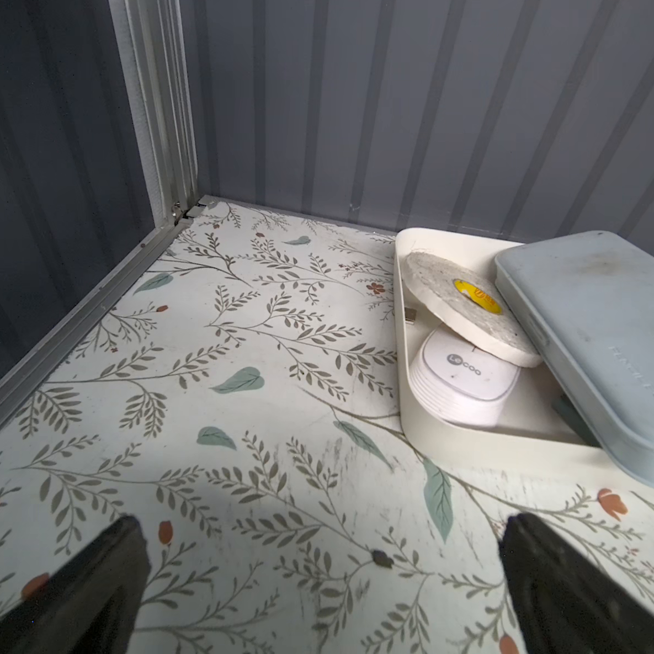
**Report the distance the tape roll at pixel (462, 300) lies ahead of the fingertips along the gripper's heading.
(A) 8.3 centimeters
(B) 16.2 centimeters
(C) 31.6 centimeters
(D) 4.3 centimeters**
B

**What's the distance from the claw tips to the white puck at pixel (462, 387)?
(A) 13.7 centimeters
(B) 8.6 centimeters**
A

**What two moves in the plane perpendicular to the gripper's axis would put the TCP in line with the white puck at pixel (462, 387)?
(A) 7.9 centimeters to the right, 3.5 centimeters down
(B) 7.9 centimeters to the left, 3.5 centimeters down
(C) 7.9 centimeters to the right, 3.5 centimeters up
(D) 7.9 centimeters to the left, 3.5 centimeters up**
A

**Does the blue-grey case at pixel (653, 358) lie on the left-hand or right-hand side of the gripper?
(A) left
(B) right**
B

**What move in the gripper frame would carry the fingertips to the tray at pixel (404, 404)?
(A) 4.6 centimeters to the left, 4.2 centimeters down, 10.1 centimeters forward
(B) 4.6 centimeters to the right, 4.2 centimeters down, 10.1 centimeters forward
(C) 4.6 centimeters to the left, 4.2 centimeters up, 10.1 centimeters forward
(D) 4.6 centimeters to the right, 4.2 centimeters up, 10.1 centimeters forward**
B

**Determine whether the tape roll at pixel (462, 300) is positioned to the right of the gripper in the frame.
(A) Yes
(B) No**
A

